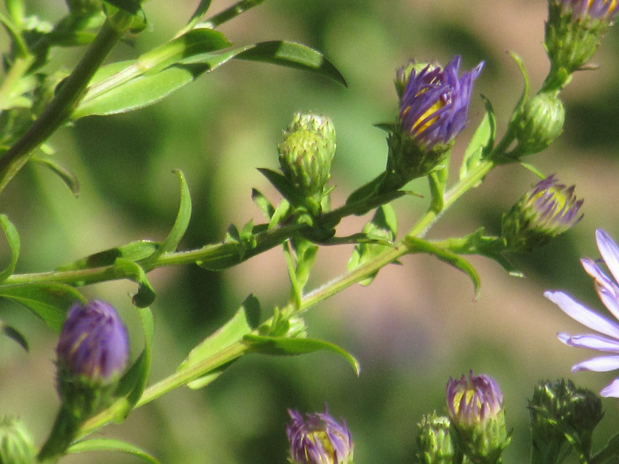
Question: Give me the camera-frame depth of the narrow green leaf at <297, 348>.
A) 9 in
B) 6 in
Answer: B) 6 in

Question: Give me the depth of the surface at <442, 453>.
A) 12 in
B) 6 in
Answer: B) 6 in

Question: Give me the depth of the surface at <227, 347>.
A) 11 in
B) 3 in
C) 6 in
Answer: C) 6 in

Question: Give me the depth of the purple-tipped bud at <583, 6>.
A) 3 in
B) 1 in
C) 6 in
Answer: C) 6 in

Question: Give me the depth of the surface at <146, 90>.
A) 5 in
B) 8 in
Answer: A) 5 in

